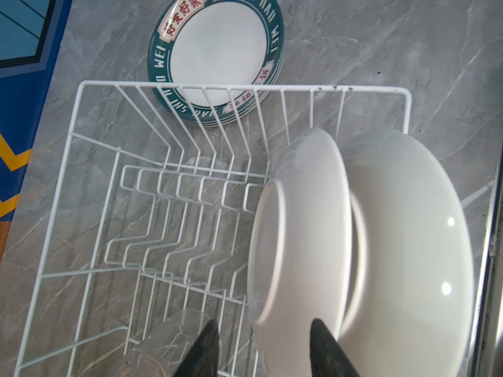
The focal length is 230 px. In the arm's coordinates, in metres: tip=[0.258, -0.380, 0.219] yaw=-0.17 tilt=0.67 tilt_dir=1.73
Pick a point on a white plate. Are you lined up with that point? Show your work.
White plate: at (404, 340)
Spot straight below the gripper: (282, 304)
Error right in the picture: about 0.063 m
Error up in the picture: about -0.010 m
Picture right, in the arm's axes = (cos(yaw), sin(yaw)) = (cos(-0.17), sin(-0.17)) = (0.986, -0.169)
Picture up, in the arm's axes = (-sin(yaw), cos(yaw)) = (0.169, 0.986)
Move = error right * picture right + error up * picture up = 0.063 * (0.986, -0.169) + (-0.010) * (0.169, 0.986) = (0.060, -0.021) m
Target = tip + move = (0.258, -0.380) + (0.060, -0.021) = (0.318, -0.401) m
Distance to move = sqrt(0.060^2 + (-0.021)^2) = 0.064 m
Lined up (within 0.02 m)? 0.064 >= 0.02, so no
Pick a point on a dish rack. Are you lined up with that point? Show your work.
Dish rack: at (160, 184)
Spot straight below the gripper: (282, 304)
Error right in the picture: about -0.210 m
Error up in the picture: about 0.116 m
Picture right, in the arm's axes = (cos(yaw), sin(yaw)) = (cos(-0.17), sin(-0.17)) = (0.986, -0.169)
Picture up, in the arm's axes = (-sin(yaw), cos(yaw)) = (0.169, 0.986)
Move = error right * picture right + error up * picture up = -0.210 * (0.986, -0.169) + 0.116 * (0.169, 0.986) = (-0.187, 0.150) m
Target = tip + move = (0.258, -0.380) + (-0.187, 0.150) = (0.071, -0.230) m
Distance to move = sqrt((-0.187)^2 + 0.150^2) = 0.240 m
Lined up (within 0.02 m)? 0.240 >= 0.02, so no
